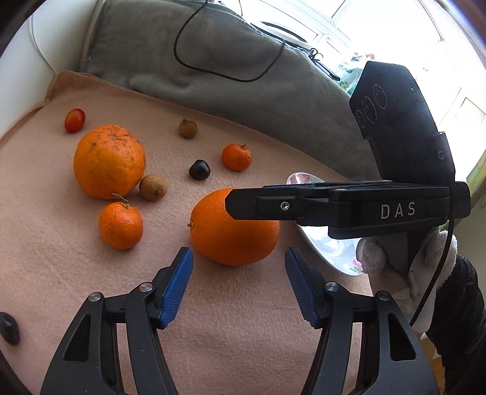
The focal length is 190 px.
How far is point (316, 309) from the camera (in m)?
0.064
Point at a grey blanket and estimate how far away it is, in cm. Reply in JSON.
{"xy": [296, 104], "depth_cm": 29.1}
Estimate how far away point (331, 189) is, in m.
0.066
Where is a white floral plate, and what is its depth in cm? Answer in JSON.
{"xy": [338, 252], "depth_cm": 24.3}
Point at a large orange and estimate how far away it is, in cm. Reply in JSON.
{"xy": [227, 240], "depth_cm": 12.8}
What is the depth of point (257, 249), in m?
0.139
